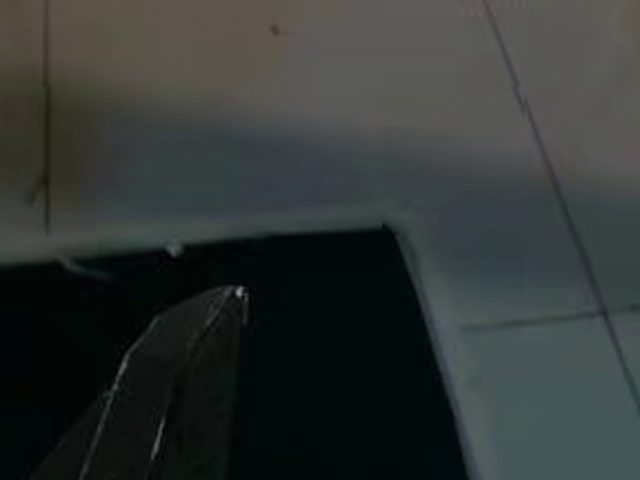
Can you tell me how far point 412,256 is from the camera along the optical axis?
2.959 ft

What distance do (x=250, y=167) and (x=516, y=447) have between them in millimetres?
380

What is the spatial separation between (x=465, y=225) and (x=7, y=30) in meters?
0.539

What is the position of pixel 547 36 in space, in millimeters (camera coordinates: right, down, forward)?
(284, -255, 1098)

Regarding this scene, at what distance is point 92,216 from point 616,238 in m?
0.538

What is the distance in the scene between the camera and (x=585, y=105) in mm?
1043

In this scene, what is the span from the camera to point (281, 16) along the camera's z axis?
1.057 meters

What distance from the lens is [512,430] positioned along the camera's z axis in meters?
0.821

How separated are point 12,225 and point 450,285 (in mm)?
422

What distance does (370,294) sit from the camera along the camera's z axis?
0.874 meters

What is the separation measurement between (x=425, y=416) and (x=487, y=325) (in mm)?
116

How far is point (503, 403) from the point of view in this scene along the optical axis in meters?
0.834

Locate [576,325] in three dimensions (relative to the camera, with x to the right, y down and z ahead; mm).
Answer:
(254, 84, 885)

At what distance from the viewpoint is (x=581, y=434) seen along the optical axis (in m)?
0.827

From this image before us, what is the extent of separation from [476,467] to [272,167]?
1.181ft

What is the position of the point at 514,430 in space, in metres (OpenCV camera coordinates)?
(0.177, 0.171, 0.821)

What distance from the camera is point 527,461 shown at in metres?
0.808

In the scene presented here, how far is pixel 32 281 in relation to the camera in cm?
84.5
